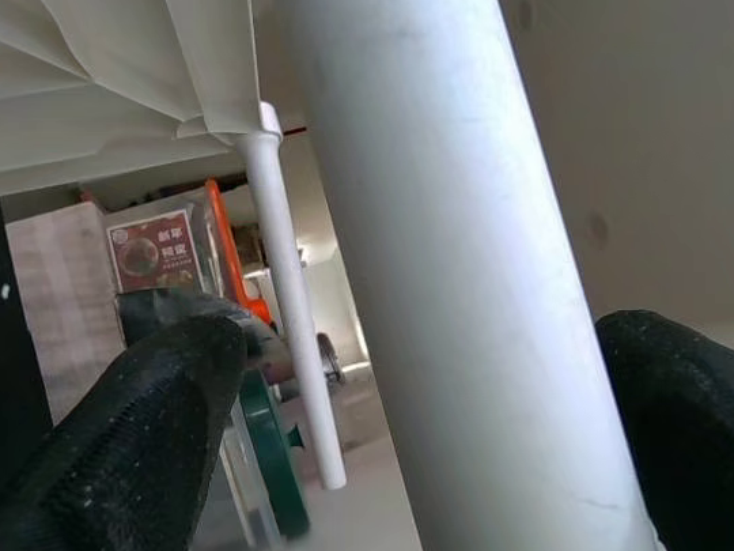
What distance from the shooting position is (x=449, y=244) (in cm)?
6.1

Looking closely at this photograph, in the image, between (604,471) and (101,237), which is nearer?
(604,471)

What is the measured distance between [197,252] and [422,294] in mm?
992

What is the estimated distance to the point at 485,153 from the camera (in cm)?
6.4

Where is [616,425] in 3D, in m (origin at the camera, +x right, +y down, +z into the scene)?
(0.030, 0.018, 0.066)

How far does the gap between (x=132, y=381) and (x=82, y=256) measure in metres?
1.029

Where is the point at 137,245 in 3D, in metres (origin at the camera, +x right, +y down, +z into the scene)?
(-0.417, -0.055, 0.998)

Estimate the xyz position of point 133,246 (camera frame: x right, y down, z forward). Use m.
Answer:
(-0.425, -0.052, 0.998)

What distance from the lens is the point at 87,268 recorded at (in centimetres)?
97.8

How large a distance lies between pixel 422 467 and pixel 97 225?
3.479ft

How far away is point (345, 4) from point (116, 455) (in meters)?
0.056

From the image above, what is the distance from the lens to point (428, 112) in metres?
0.063

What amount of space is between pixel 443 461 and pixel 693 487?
0.032 m

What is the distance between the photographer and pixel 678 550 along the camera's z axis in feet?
0.235

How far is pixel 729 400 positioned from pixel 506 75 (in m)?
0.047

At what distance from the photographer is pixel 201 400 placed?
77 mm

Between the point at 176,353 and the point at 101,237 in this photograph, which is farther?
the point at 101,237

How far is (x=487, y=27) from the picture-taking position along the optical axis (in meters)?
0.066

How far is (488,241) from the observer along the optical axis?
6.2cm

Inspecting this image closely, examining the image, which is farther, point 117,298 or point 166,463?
point 117,298

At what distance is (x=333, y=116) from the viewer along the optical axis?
66 millimetres
